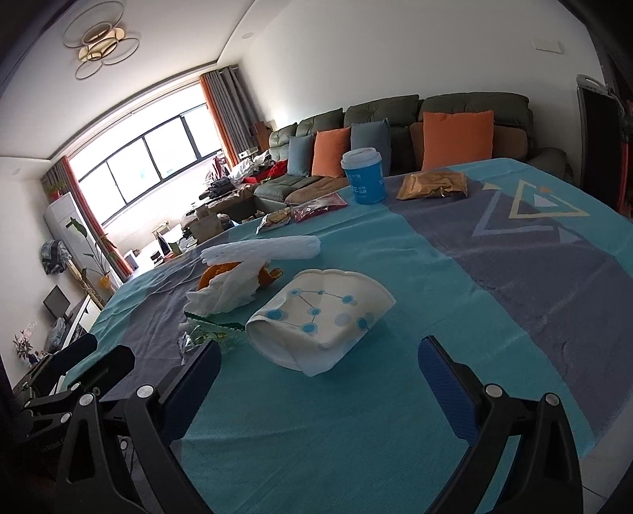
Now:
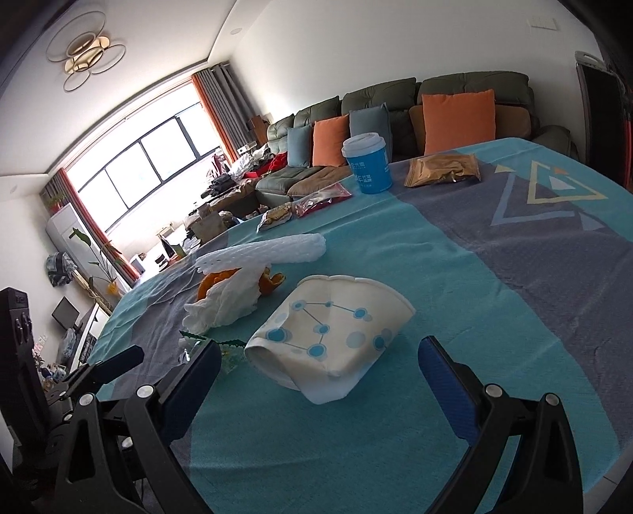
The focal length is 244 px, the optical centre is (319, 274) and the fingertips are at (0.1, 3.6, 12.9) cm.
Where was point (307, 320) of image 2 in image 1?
[302, 304]
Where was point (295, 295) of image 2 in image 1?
[292, 285]
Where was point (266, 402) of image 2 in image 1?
[259, 376]
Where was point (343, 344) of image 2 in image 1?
[332, 323]
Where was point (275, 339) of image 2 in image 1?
[273, 317]
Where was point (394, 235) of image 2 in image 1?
[383, 241]
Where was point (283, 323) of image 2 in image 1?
[280, 305]
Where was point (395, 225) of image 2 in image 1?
[384, 233]
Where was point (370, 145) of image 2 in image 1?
[367, 159]
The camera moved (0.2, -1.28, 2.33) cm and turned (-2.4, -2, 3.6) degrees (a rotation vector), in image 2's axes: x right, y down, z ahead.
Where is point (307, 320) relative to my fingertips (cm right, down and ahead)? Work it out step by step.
Same point in image 1: (302, 304)
Lens distortion: small
With the camera's turn undone = (302, 304) rotated by (2.4, 2, -3.6) degrees = (312, 294)
Disparity in y = 294 − 320 = -26 px
Pixels from centre = 294 − 274 = 20 px
Depth = (focal length × move down − pixels from centre × move ahead) ÷ disparity = (244 × (-1.28) − 20 × 2.33) ÷ (-26) = (-312.32 − 46.6) ÷ (-26) = -358.92 ÷ (-26) = 13.8 cm
Right of the camera = (x − centre x) × depth ÷ focal length = (307 − 319) × 13.8 ÷ 244 = -0.7 cm
Down from the camera = (y − centre y) × depth ÷ focal length = (320 − 274) × 13.8 ÷ 244 = 2.6 cm
Offset = (right, down, depth) − fingertips = (-0.7, 2.6, 13.8) − (0.1, 3.6, 12.9) = (-0.8, -1.0, 0.9) cm
Between the fingers? maybe
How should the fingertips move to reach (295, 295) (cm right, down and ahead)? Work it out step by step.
Same point in image 1: (292, 285)
Lens distortion: small
With the camera's turn undone = (292, 285) rotated by (2.4, 2, -3.6) degrees = (301, 276)
Disparity in y = 276 − 295 = -19 px
Pixels from centre = 276 − 274 = 2 px
Depth = (focal length × move down − pixels from centre × move ahead) ÷ disparity = (244 × (-1.28) − 2 × 2.33) ÷ (-19) = (-312.32 − 4.66) ÷ (-19) = -316.98 ÷ (-19) = 16.7 cm
Right of the camera = (x − centre x) × depth ÷ focal length = (295 − 319) × 16.7 ÷ 244 = -1.6 cm
Down from the camera = (y − centre y) × depth ÷ focal length = (295 − 274) × 16.7 ÷ 244 = 1.4 cm
Offset = (right, down, depth) − fingertips = (-1.6, 1.4, 16.7) − (0.1, 3.6, 12.9) = (-1.7, -2.2, 3.8) cm
Between the fingers? no
